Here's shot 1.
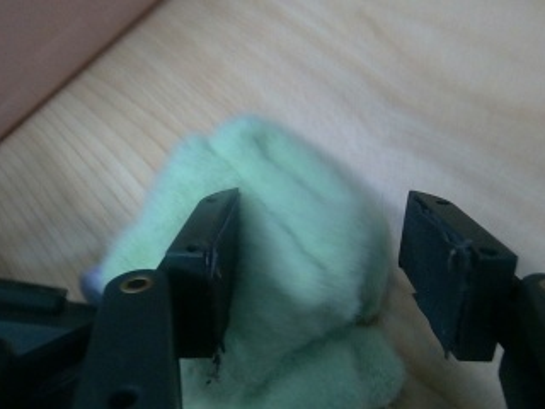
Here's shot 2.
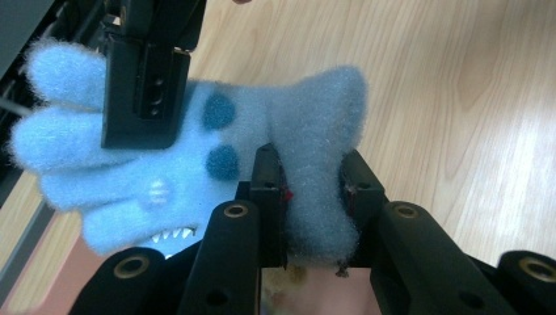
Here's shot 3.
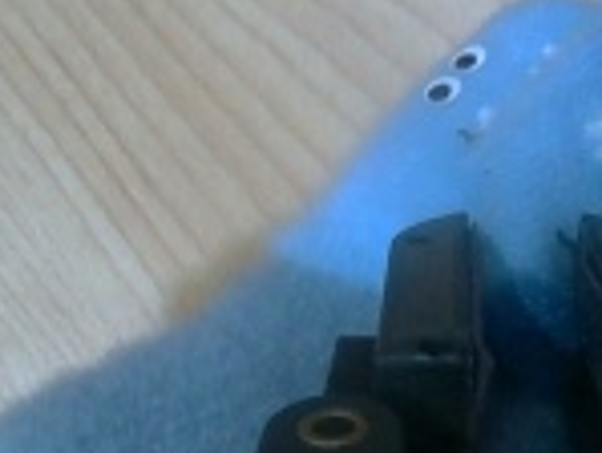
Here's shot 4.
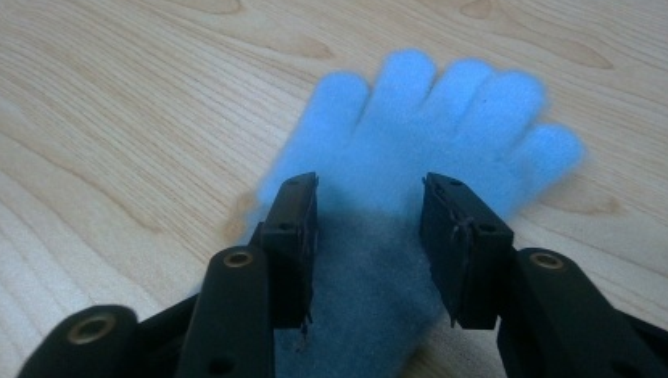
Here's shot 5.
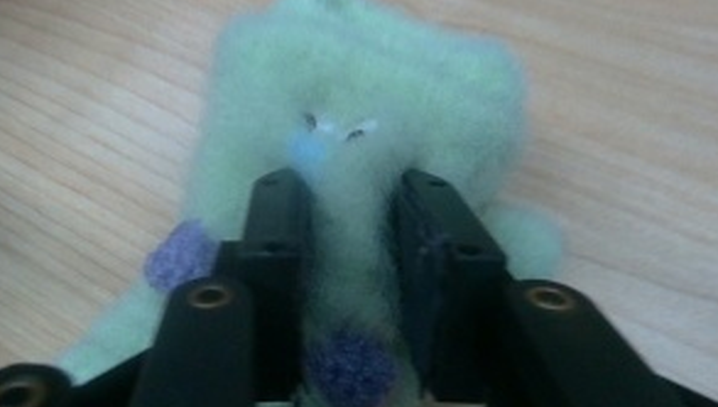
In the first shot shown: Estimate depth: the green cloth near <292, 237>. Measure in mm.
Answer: around 92 mm
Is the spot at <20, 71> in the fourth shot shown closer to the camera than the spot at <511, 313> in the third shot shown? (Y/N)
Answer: N
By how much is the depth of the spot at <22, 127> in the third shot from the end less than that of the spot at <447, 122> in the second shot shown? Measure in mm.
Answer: 64 mm
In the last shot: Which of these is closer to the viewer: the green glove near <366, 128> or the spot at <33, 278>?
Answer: the green glove near <366, 128>
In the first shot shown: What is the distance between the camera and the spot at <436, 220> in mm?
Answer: around 82 mm
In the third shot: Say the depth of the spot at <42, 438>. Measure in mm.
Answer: around 118 mm
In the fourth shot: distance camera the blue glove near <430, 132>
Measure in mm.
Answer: around 102 mm
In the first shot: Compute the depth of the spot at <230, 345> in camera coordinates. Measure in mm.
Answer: around 85 mm
